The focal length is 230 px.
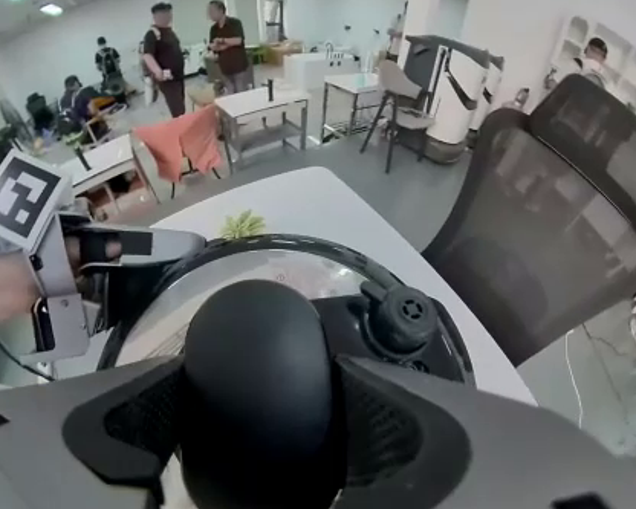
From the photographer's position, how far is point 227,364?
0.070 meters

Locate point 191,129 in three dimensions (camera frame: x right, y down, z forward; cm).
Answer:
(-89.1, -93.4, 139.0)

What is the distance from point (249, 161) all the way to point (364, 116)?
1.742 m

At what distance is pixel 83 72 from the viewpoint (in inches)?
104.90

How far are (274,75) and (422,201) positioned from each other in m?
5.177

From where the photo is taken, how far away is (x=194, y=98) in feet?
8.294

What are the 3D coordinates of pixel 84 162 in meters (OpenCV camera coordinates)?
(-1.451, -0.592, 0.939)

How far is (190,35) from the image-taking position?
3695mm

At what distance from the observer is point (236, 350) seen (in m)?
0.072

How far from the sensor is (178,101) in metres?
2.200

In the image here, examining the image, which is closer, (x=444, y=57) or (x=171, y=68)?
(x=444, y=57)

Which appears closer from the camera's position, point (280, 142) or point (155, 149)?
point (155, 149)

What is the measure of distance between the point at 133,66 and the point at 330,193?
265.92 inches

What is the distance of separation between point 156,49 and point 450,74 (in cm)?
299.2

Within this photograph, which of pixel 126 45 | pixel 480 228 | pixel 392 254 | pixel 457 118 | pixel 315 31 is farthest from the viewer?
pixel 315 31

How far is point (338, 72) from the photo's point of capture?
417.5 cm

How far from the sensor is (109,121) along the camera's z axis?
202.3cm

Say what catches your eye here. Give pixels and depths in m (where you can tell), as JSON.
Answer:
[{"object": "black valve", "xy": [404, 318]}, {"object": "black knob", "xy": [257, 399], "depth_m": 0.069}]
